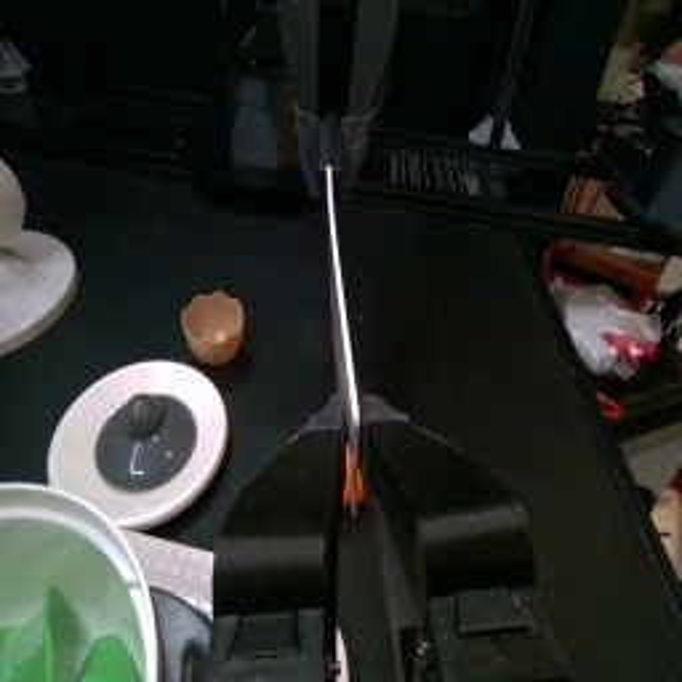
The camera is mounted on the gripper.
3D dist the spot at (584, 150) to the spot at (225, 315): 0.635 m
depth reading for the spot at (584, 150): 0.671 m
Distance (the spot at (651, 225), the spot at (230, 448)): 0.530 m
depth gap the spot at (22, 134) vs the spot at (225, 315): 0.185 m
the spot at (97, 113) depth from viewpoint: 0.611 m
